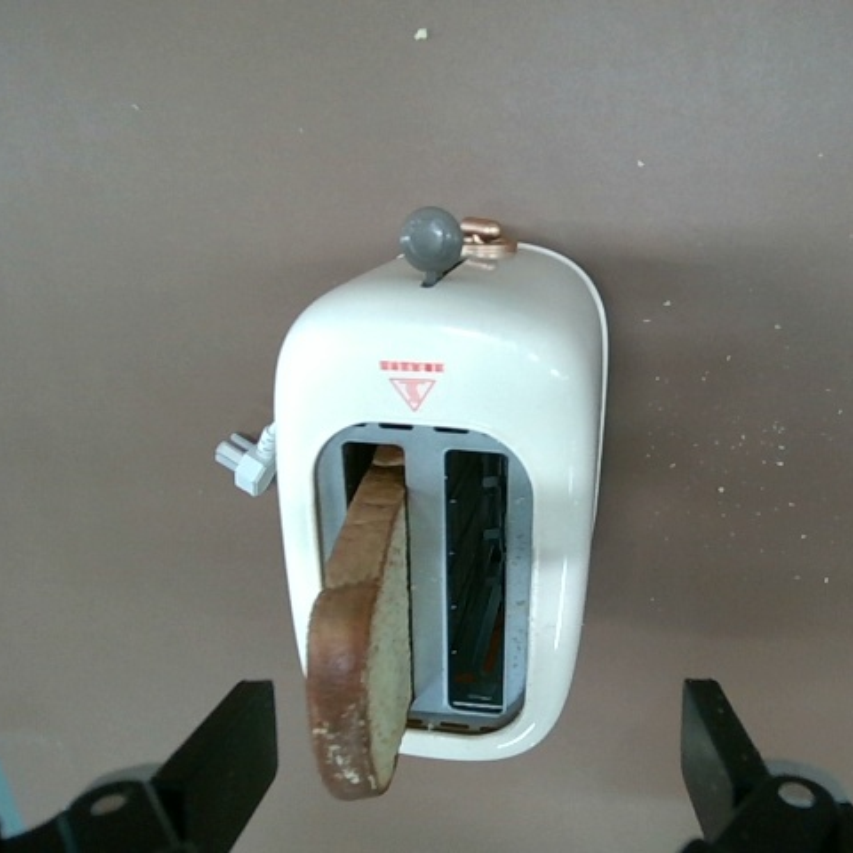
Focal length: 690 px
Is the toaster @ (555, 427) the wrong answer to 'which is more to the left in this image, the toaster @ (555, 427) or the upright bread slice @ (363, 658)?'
yes
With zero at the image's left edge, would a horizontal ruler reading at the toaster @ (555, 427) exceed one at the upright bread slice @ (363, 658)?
yes
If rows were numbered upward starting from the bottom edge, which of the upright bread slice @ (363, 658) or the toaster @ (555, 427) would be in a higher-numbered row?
the toaster
